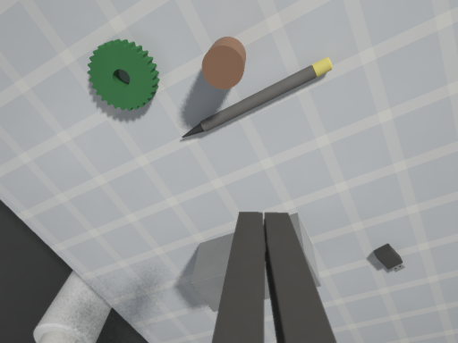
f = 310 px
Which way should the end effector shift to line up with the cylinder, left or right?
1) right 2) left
2
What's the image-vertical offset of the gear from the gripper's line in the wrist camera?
up by 0.6 centimeters
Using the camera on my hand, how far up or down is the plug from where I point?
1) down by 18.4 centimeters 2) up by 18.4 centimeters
1
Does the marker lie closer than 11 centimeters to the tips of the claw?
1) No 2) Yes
1
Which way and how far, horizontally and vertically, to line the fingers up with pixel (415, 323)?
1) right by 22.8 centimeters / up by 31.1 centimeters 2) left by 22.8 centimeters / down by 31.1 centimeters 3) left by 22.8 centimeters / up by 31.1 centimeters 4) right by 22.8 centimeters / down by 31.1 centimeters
4
